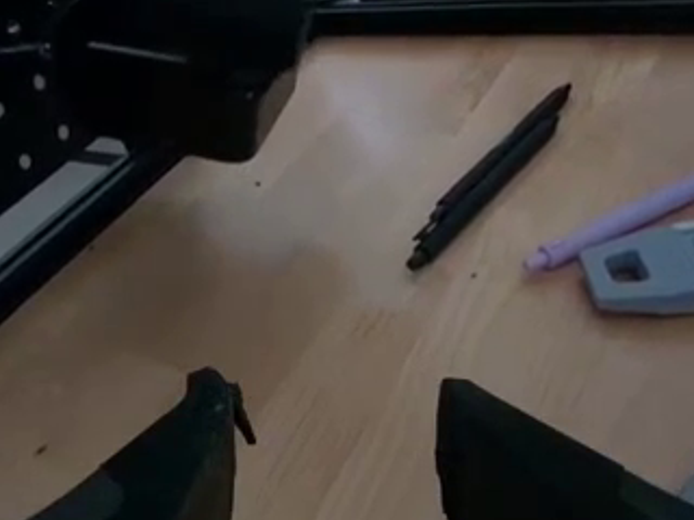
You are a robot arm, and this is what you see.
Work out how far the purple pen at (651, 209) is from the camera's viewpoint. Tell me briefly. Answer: 31.5cm, roughly.
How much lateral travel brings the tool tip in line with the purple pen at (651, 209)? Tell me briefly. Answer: It's 16.3cm right.
